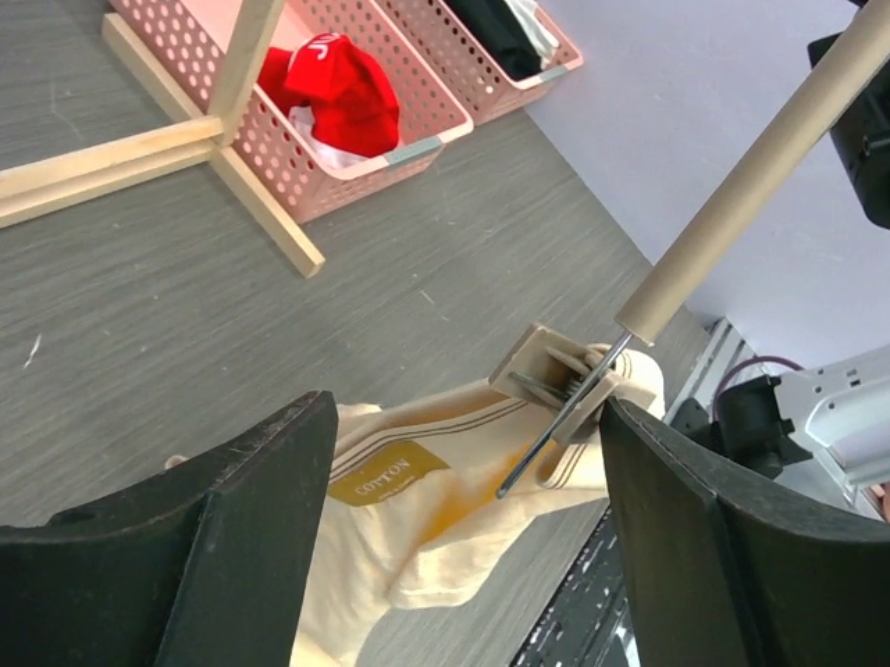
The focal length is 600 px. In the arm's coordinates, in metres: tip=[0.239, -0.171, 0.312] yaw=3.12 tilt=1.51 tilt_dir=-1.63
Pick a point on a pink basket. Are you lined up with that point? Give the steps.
Pink basket: pixel (291, 179)
Going straight down, the gripper lands at: (206, 618)
Offset right in the image ~ -0.024 m (measured in the arm's xy plane; from this camera angle, the point appears right of the landing spot)
Offset up in the image ~ 0.322 m
Image right, in the arm's axes = (cos(yaw), sin(yaw)) = (cos(3.12), sin(3.12)) = (-1.000, 0.022)
Image up, in the arm's axes = (-sin(yaw), cos(yaw)) = (-0.022, -1.000)
Move = offset right * image right + offset up * image up = -0.024 * (-1.000, 0.022) + 0.322 * (-0.022, -1.000) = (0.017, -0.323) m
Goal = tip + move = (0.239, -0.171) + (0.017, -0.323) = (0.256, -0.494) m
Distance to move = sqrt(0.017**2 + (-0.323)**2) = 0.323 m
Lined up (within 0.02 m)? 0.323 >= 0.02, so no
